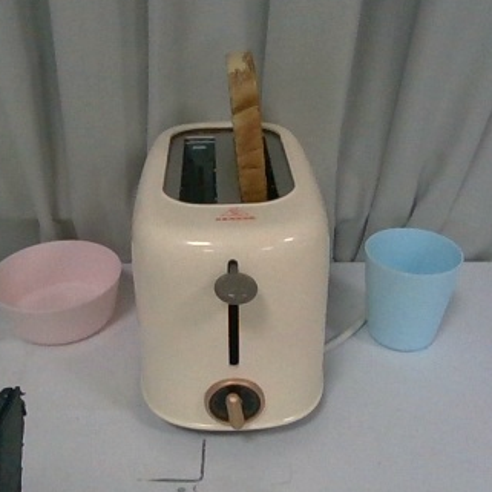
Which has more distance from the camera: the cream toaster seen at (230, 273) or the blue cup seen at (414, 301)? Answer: The blue cup
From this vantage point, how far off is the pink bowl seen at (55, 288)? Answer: Around 60 cm
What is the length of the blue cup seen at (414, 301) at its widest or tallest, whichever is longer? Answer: Around 10 cm
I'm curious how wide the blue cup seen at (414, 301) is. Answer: Around 7 cm
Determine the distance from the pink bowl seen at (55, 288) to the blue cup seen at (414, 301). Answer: Around 33 cm
